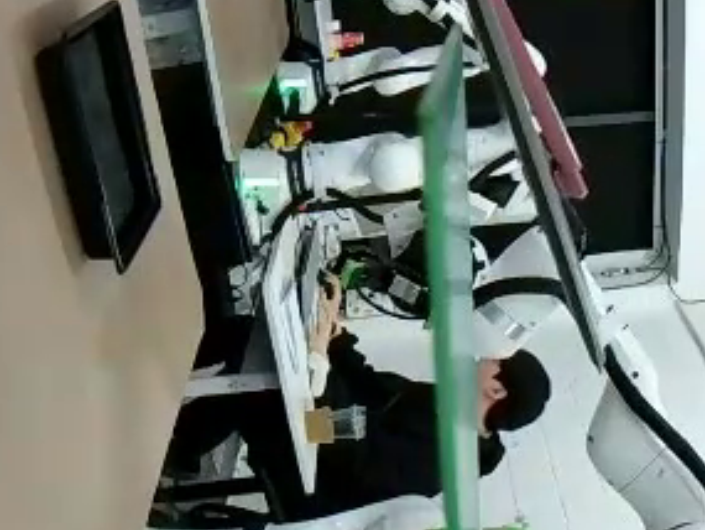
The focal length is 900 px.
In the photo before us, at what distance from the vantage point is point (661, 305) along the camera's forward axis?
4948mm

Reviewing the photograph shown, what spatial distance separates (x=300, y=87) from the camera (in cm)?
261.8

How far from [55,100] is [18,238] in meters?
0.12

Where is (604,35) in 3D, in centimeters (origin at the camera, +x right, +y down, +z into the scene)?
(132.8, -125.3, 459.7)

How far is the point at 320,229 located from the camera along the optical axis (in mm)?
2793

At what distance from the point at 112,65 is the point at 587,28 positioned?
14.001 feet

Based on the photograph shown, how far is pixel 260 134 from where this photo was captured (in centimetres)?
231.2

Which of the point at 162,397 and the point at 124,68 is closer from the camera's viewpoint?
the point at 124,68

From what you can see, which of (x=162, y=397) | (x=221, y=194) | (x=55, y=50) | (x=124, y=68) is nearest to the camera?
(x=55, y=50)

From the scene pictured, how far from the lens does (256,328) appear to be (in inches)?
88.29

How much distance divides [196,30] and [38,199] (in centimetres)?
125.4

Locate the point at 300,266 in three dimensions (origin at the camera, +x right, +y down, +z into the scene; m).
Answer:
(-0.141, 0.002, 2.415)

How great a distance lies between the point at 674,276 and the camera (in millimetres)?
5025

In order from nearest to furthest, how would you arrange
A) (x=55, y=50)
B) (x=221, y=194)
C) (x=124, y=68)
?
1. (x=55, y=50)
2. (x=124, y=68)
3. (x=221, y=194)

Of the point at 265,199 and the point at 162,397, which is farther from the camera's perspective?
the point at 265,199

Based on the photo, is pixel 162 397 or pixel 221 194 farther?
pixel 221 194

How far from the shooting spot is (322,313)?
263.6 centimetres

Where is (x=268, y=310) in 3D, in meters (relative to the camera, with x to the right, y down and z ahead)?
(-0.195, 0.103, 2.059)

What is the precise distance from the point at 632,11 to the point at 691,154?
848 millimetres

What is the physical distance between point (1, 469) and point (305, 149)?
5.049 ft

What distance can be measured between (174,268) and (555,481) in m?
3.50

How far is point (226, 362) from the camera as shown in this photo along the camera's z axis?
2.24m

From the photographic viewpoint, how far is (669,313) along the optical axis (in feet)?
15.97
